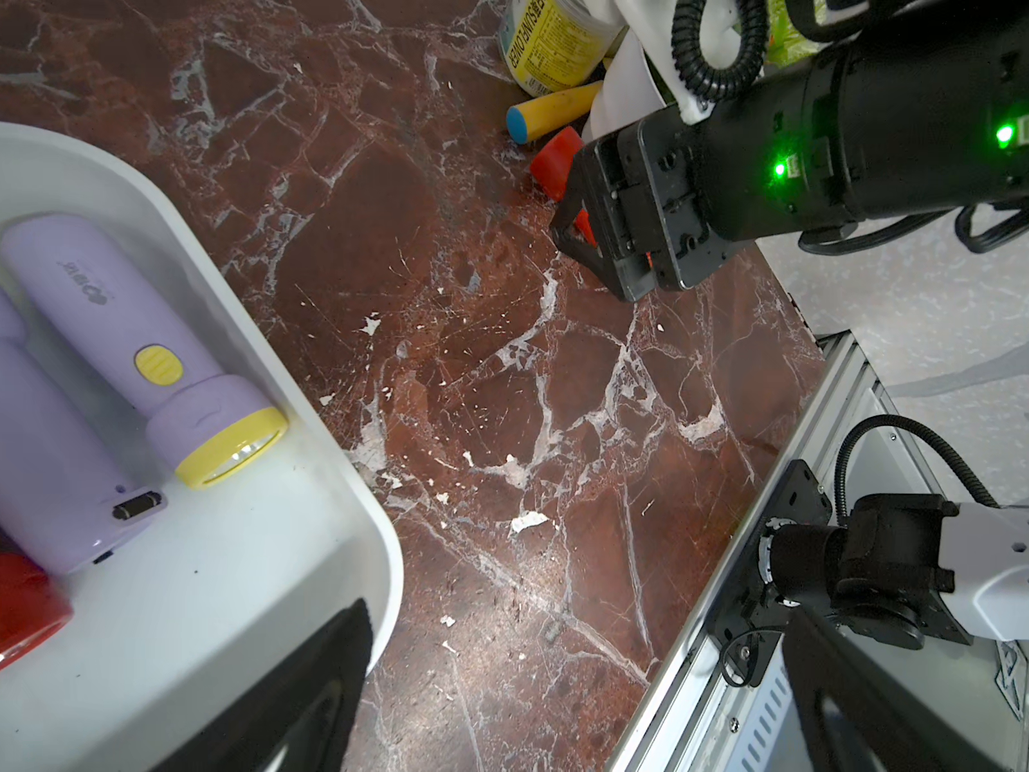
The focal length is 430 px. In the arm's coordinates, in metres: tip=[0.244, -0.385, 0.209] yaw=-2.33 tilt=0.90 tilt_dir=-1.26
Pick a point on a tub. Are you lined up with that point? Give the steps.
Tub: pixel (390, 569)
Spot straight below the gripper: (404, 560)
Gap right in the image ≈ -0.018 m
Gap up in the image ≈ 0.002 m
Image right, in the arm's axes = (cos(yaw), sin(yaw)) = (cos(-2.33), sin(-2.33)) = (-0.688, -0.725)
Image up, in the arm's axes = (-sin(yaw), cos(yaw)) = (0.725, -0.688)
Move = gap right · image right + gap up · image up = -0.018 · (-0.688, -0.725) + 0.002 · (0.725, -0.688) = (0.014, 0.012) m
New position = tip + move = (0.244, -0.385) + (0.014, 0.012) = (0.258, -0.373) m
Distance to move = √(0.014² + 0.012²) = 0.018 m
Lined up (within 0.02 m)? 0.018 < 0.02, so yes
